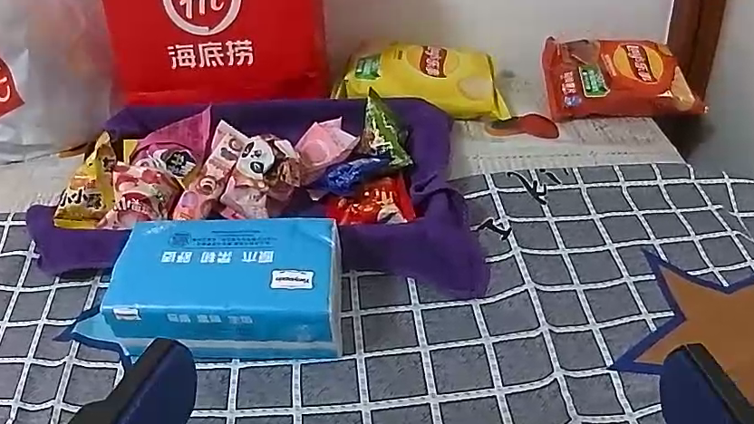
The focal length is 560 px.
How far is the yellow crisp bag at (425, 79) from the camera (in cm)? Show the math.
Physical size ≈ 16.5 cm
Edges: (347, 69), (497, 89)
Size in pixels = √((497 - 347)² + (89 - 69)²) = 151 px
Distance from the camera = focal length · physical size / size in pixels = 560 · 16.5 / 151 = 61.2 cm
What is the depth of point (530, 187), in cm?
49.8
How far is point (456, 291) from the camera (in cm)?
40.5
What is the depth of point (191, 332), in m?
0.324
